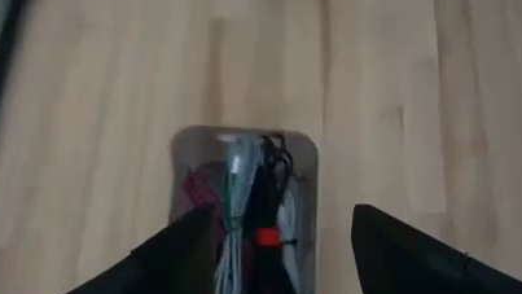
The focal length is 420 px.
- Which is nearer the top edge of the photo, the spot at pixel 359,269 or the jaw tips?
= the jaw tips
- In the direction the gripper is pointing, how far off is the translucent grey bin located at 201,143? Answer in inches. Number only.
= 12.2
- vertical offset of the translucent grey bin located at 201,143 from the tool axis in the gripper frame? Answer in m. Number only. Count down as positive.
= 0.080
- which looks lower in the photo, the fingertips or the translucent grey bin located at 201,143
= the fingertips
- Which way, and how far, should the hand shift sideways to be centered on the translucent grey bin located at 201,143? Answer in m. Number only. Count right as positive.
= -0.065
